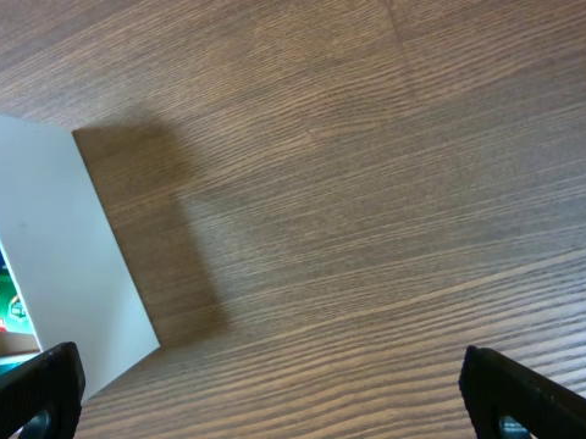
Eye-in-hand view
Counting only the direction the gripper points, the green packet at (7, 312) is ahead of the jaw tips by 6.6 inches.
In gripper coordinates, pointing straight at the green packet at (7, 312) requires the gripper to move down.
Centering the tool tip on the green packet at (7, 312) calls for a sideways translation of 8.2 inches left.
